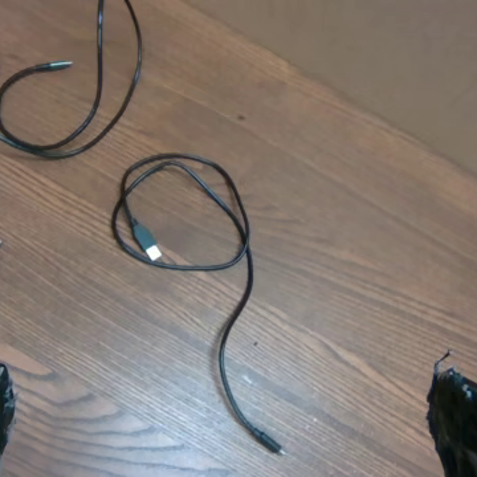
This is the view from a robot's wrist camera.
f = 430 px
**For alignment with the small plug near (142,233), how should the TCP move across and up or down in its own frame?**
The sideways and vertical offset from the gripper's axis to the small plug near (142,233) is 0.090 m to the left and 0.124 m down.

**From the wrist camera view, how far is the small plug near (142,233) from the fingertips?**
The fingertips are 0.374 m from the small plug near (142,233).

